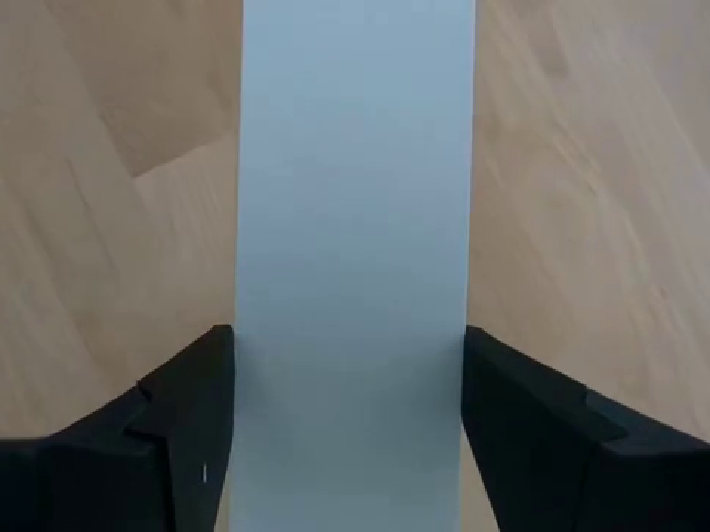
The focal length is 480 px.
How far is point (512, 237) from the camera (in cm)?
20.0
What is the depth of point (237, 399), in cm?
10.1
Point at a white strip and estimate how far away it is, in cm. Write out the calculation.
Location: (357, 98)
Endpoints: (237, 262), (466, 268)
Apparent size = sqrt((466 - 237)**2 + (268 - 262)**2) = 229 px
True size ~ 4.9 cm
Distance from the camera = focal length * true size / apparent size = 480 * 4.9 / 229 = 10.3 cm
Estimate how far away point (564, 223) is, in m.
0.20
